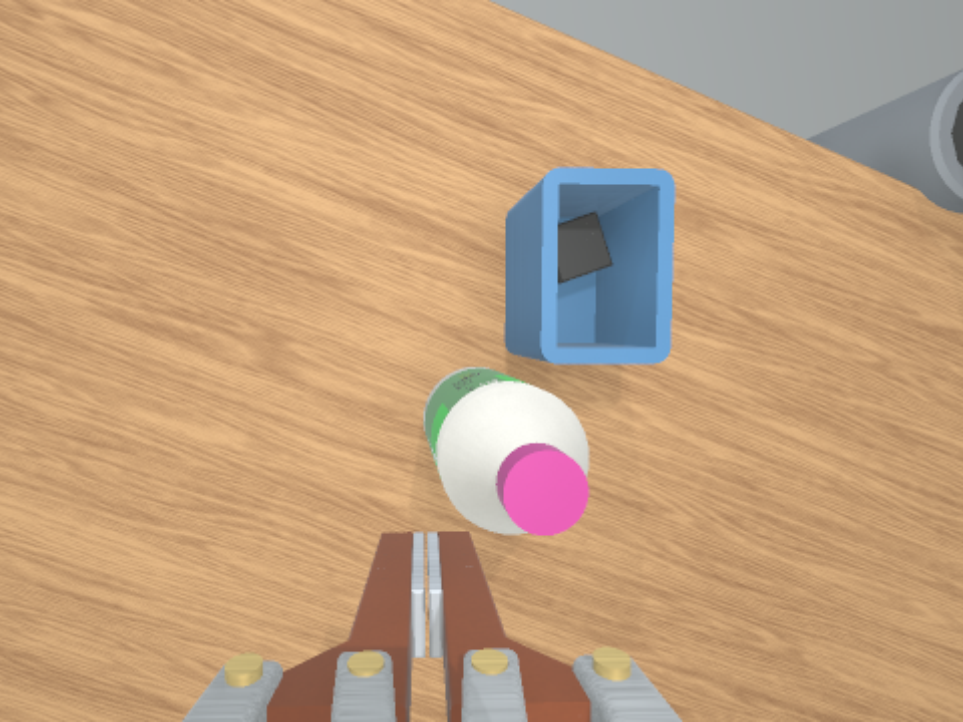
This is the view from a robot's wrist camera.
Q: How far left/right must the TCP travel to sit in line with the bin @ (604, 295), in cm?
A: Right 10.8 centimetres
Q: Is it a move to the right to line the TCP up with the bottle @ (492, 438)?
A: Yes
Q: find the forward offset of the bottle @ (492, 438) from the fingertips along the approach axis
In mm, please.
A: 100 millimetres
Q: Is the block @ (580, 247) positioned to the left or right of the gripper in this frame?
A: Right
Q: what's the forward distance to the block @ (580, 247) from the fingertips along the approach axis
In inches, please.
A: 7.9 inches
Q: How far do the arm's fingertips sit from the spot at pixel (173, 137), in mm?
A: 312 millimetres
